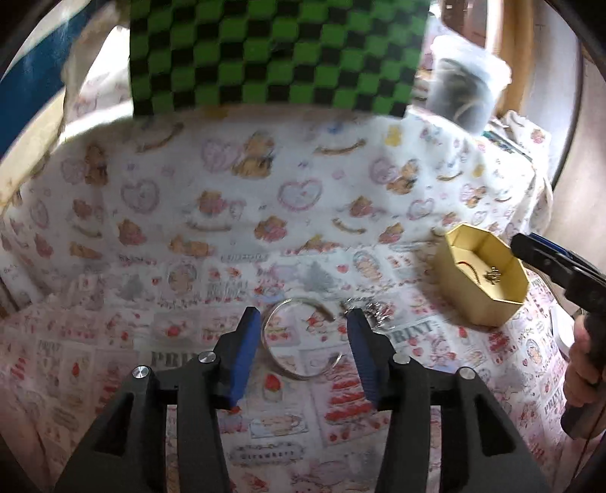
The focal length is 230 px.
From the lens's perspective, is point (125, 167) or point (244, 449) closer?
point (244, 449)

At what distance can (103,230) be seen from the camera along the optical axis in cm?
15.7

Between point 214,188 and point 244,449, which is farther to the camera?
point 214,188

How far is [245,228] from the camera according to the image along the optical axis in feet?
0.65

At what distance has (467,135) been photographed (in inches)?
6.50

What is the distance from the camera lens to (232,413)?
0.12 m

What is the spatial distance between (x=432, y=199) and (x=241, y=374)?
0.24 metres

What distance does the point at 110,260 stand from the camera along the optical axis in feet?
0.59

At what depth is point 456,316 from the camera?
7.30 inches

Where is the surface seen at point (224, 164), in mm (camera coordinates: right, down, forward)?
(-54, -63, 150)

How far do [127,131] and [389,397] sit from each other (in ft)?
0.67

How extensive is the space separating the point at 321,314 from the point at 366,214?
103 millimetres

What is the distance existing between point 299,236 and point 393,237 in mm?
110

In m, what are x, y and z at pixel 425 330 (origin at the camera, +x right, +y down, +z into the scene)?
(0.109, 0.067, 0.174)

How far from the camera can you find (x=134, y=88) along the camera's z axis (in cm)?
7.8

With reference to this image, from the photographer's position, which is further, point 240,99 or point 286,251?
point 286,251

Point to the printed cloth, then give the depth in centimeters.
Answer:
(189, 235), 18.8 centimeters

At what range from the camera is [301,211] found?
19.8 cm
